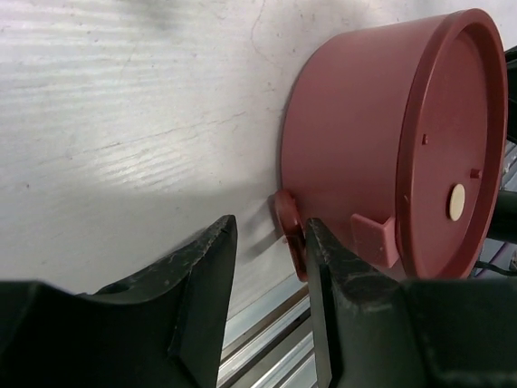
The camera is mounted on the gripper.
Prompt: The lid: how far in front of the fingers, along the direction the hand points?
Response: Around 6.2 cm

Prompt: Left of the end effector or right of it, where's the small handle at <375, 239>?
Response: Right

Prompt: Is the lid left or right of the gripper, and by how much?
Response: 9.4 cm to the right

